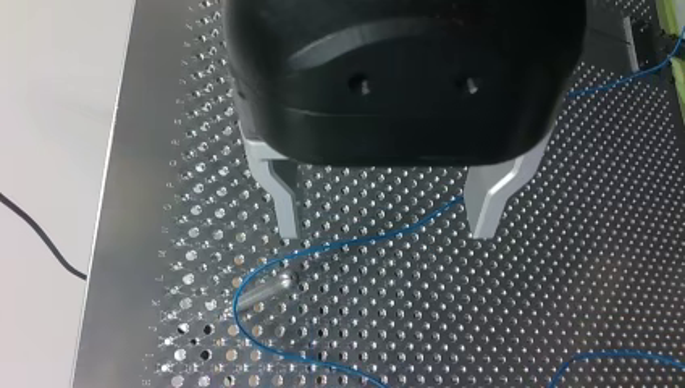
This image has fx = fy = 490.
1. How far into the scene is the post at pixel (267, 290), counting from the camera in mm? Roughly is fine.
~432 millimeters
2. Seen from the camera, which is farther off, the surface at (638, 88) or the surface at (199, 29)?
the surface at (638, 88)
3. quick q: the surface at (600, 227) under 1000 millimeters from the cam? Yes or no?
yes
4. is the camera less than 1000 millimeters away from the surface at (207, 278)
Yes or no?
yes
5. Which lies at the greater depth: the surface at (577, 101) or the surface at (537, 354)?
the surface at (577, 101)
